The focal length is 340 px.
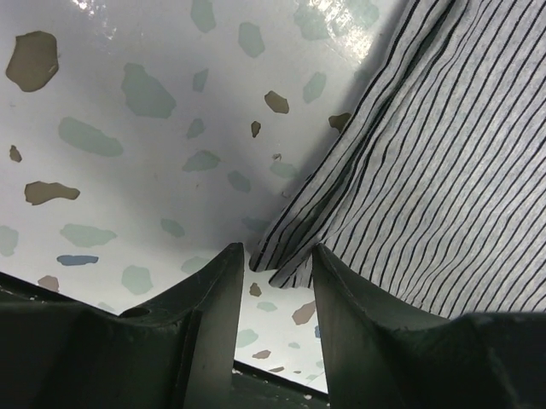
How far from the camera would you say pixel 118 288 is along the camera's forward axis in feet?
0.514

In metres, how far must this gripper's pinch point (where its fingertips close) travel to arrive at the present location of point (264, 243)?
0.007

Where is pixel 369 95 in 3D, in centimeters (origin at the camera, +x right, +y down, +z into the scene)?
(3.3, -4.2, 12.3)

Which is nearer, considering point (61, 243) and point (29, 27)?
point (29, 27)

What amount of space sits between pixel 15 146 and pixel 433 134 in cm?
15.5

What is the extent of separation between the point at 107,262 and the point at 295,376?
145 mm

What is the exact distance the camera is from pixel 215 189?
13.7cm

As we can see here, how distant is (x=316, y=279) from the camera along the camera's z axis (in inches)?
5.37

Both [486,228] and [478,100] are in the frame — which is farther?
[486,228]

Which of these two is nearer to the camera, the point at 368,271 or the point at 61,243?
the point at 61,243

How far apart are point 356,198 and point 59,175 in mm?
117

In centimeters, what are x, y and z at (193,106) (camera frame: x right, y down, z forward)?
(-3.0, -3.6, 11.7)

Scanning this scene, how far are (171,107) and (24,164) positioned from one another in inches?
2.25

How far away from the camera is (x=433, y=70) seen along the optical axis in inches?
4.72

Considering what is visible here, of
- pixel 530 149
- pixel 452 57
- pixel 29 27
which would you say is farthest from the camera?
pixel 530 149

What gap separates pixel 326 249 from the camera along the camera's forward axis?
135mm

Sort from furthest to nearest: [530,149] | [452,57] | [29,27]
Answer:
[530,149]
[452,57]
[29,27]

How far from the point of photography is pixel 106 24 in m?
0.100

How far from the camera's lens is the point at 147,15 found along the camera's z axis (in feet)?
0.329

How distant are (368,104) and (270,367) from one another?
170 mm

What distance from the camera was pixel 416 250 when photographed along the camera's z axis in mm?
164

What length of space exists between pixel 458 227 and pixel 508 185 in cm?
2.9

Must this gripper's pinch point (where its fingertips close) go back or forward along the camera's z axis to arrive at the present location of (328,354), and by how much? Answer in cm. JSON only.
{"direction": "back", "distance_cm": 4.7}

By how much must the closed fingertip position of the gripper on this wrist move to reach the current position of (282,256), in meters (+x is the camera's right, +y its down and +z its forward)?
(0.003, 0.004, 0.007)

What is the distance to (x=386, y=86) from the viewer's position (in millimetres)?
122

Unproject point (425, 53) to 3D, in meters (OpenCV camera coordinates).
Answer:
(0.051, -0.055, 0.116)

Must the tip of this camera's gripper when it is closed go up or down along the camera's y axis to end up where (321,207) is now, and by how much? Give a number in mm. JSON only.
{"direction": "up", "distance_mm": 19}
